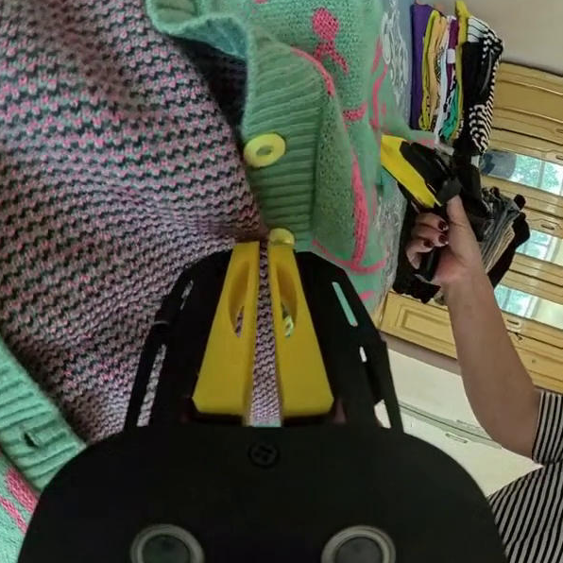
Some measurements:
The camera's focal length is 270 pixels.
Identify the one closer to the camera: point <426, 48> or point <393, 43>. point <393, 43>
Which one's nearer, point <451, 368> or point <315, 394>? point <315, 394>
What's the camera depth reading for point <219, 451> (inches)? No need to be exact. 2 in
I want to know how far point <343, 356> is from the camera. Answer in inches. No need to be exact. 3 in
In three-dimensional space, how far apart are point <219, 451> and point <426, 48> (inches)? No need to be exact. 34 in
